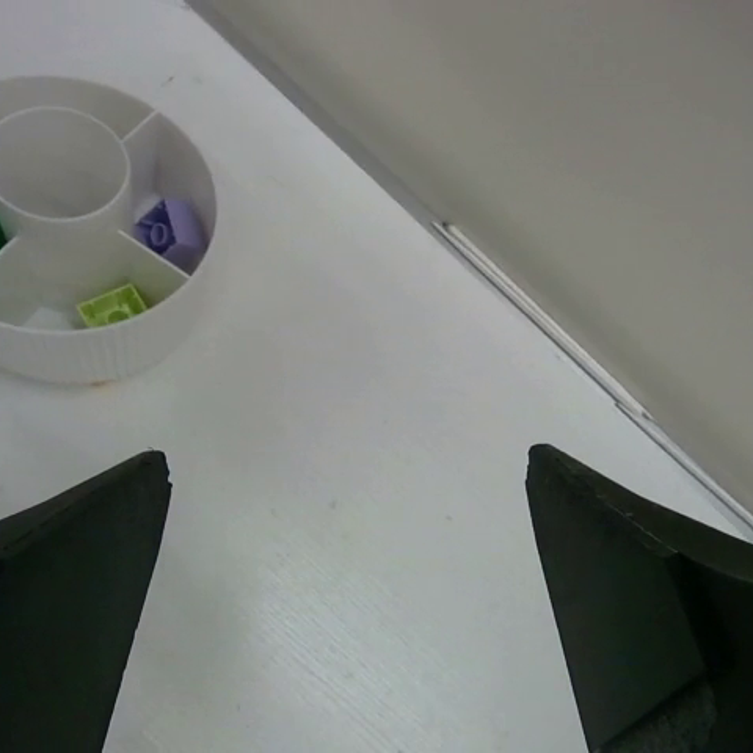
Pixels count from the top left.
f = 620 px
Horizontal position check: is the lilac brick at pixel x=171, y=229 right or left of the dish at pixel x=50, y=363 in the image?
right
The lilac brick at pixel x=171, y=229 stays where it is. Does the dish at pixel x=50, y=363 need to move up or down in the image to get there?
up
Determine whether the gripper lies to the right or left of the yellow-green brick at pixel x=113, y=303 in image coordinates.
right
